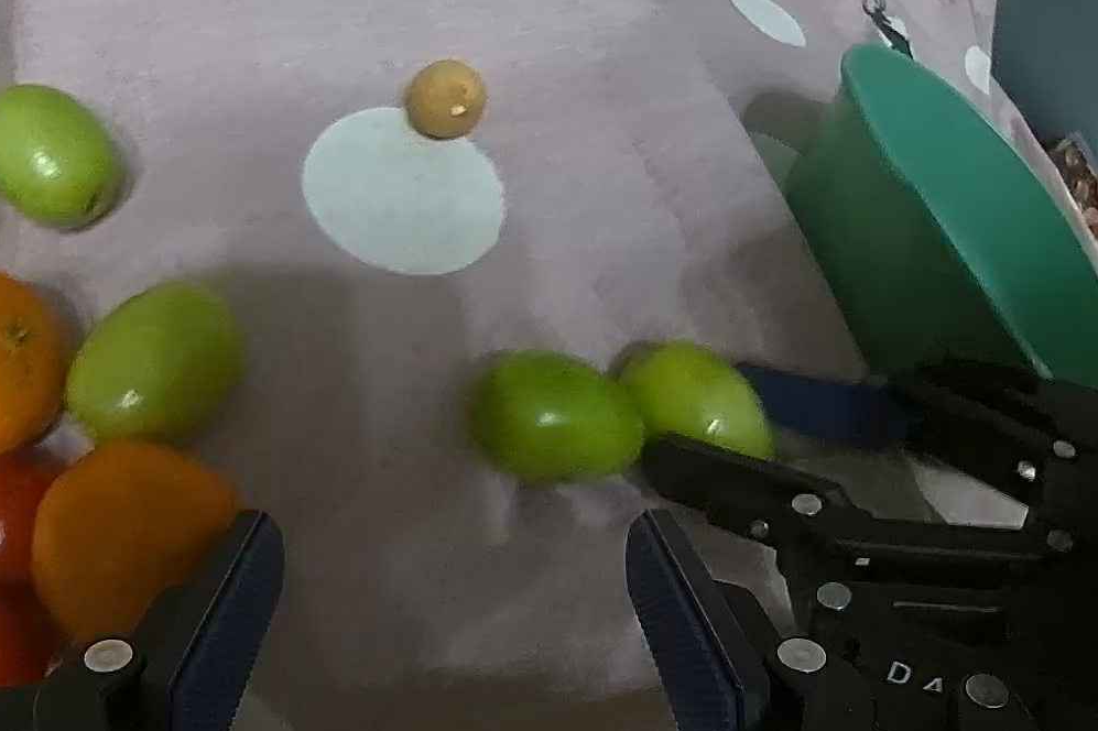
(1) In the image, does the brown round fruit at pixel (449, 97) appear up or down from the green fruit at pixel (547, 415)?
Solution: Up.
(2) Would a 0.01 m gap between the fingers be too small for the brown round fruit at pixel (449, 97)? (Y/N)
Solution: Y.
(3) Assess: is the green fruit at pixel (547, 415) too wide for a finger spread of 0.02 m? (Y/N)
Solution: Y.
